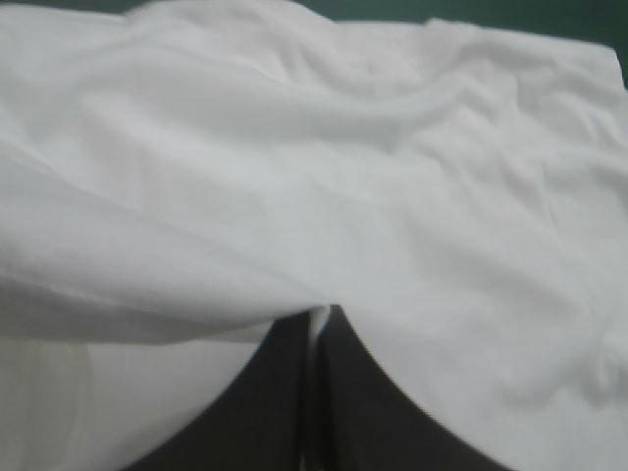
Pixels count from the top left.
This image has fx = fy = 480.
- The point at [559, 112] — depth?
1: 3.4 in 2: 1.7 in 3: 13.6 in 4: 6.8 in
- 3
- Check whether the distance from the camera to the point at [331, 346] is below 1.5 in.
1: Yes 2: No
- 2
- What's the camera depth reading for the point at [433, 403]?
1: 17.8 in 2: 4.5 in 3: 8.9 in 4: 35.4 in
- 3
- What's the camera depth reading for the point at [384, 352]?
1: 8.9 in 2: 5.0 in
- 1
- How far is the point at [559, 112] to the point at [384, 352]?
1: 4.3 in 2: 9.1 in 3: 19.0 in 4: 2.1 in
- 2
